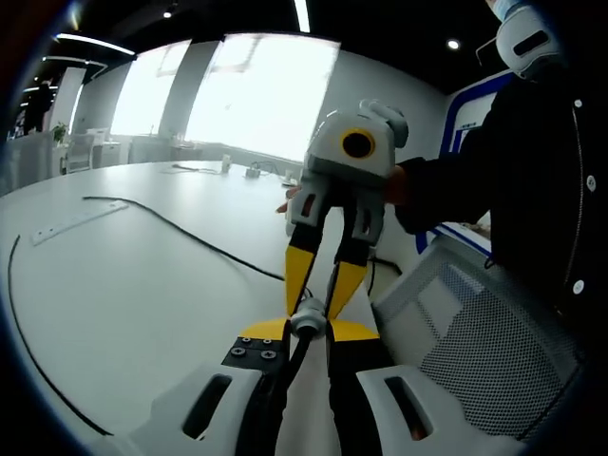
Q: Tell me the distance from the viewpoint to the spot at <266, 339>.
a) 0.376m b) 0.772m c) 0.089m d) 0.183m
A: c
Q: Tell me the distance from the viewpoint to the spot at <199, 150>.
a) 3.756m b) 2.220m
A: b
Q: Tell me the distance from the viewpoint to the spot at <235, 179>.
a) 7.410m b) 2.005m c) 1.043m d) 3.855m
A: c
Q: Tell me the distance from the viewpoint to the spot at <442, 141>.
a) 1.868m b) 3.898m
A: a
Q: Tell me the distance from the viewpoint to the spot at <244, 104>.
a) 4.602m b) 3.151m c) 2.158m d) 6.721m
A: c
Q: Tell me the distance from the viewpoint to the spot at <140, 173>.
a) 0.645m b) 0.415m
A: a
